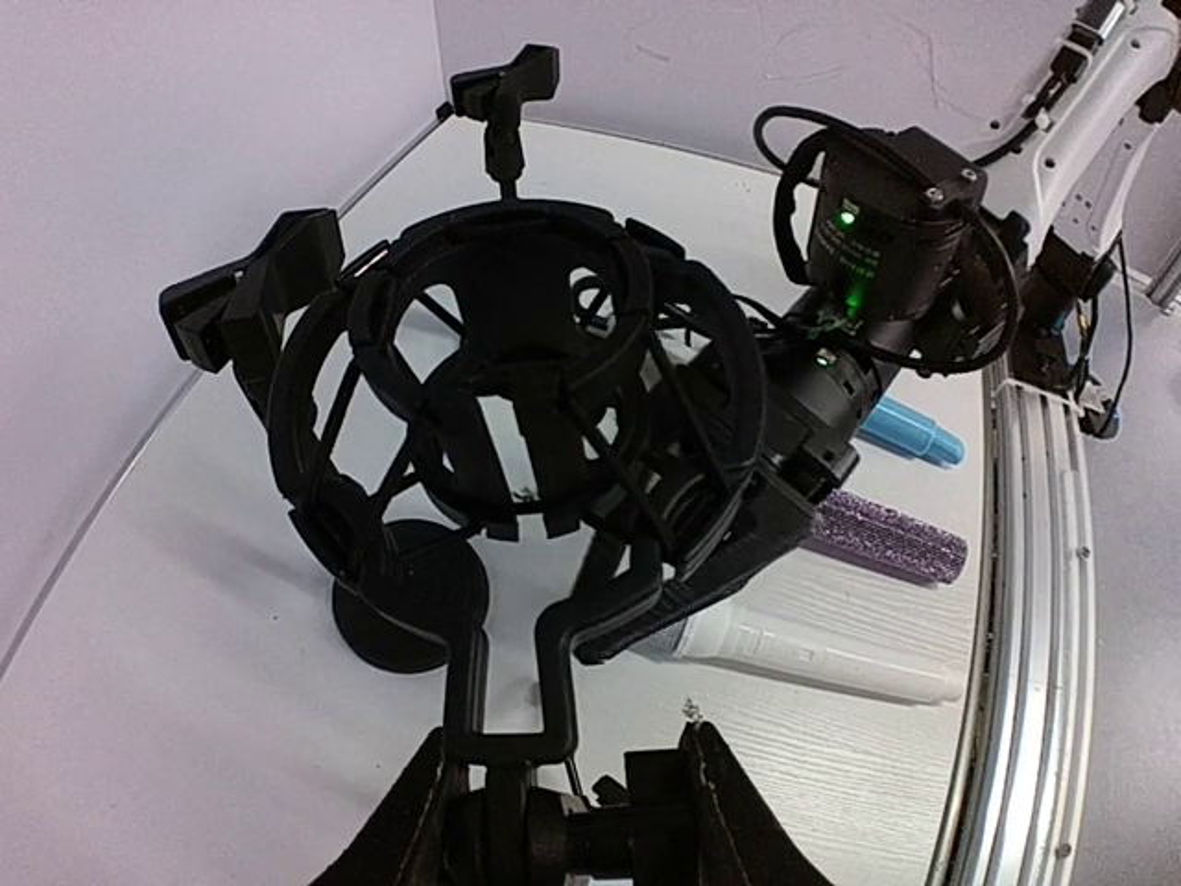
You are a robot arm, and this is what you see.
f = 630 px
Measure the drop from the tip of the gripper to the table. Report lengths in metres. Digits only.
0.300

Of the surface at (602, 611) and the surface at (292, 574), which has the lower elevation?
surface at (292, 574)

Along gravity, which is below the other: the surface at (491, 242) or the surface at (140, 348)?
surface at (140, 348)

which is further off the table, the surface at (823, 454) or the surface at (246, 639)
surface at (823, 454)

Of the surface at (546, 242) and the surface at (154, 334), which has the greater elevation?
surface at (546, 242)

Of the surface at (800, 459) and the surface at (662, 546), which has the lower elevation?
surface at (800, 459)

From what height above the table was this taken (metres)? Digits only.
0.406

